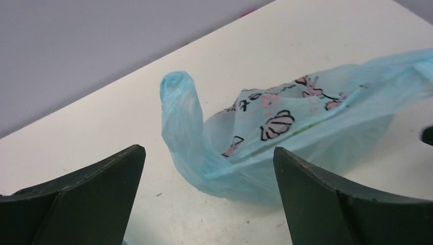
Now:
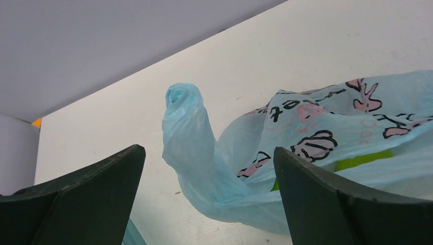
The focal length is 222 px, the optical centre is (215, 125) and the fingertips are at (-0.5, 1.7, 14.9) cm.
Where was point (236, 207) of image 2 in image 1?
[223, 175]
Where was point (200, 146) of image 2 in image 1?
[193, 119]
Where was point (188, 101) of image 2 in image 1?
[183, 82]
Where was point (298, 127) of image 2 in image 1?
[264, 112]
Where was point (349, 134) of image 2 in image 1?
[302, 111]
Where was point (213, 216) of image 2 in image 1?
[204, 190]
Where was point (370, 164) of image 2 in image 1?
[318, 125]
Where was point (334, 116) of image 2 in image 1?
[289, 99]
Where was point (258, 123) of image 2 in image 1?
[228, 119]
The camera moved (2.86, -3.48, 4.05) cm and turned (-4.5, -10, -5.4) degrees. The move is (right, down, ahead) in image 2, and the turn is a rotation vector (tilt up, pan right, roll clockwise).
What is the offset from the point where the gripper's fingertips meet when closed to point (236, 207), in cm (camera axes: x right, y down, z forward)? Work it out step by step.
Same point in image 1: (223, 175)
Lens distortion: small
Corrected for the turn = (223, 175) rotated by (4.5, 10, 5.4) degrees = (258, 160)
Disparity in y = 160 - 207 = -47 px
Pixels from centre = 160 - 125 = 35 px
Depth = (focal length * move down - pixels from centre * move ahead) / disparity = (222 * (-3.48) - 35 * 4.05) / (-47) = (-772.56 - 141.75) / (-47) = -914.31 / (-47) = 19.5 cm
Right of the camera = (x - centre x) * depth / focal length = (236 - 215) * 19.5 / 222 = 1.8 cm
Down from the camera = (y - centre y) * depth / focal length = (207 - 125) * 19.5 / 222 = 7.2 cm
From the fingertips = (right, down, depth) - fingertips = (1.8, 7.2, 19.5) - (-0.5, 1.7, 14.9) = (2.3, 5.5, 4.6) cm
If I closed now, would that point be between the fingertips? no
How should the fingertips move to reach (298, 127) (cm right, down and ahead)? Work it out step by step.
Same point in image 1: (264, 112)
Lens distortion: small
Corrected for the turn = (264, 112) rotated by (4.5, 10, 5.4) degrees = (309, 100)
Disparity in y = 100 - 127 = -27 px
Pixels from centre = 100 - 125 = -25 px
Depth = (focal length * move down - pixels from centre * move ahead) / disparity = (222 * (-3.48) - (-25) * 4.05) / (-27) = (-772.56 - (-101.25)) / (-27) = -671.31 / (-27) = 24.9 cm
Right of the camera ~ 9.5 cm
Down from the camera ~ 0.3 cm
From the fingertips = (right, down, depth) - fingertips = (9.5, 0.3, 24.9) - (-0.5, 1.7, 14.9) = (10.0, -1.4, 10.0) cm
If I closed now, would that point be between the fingertips? no
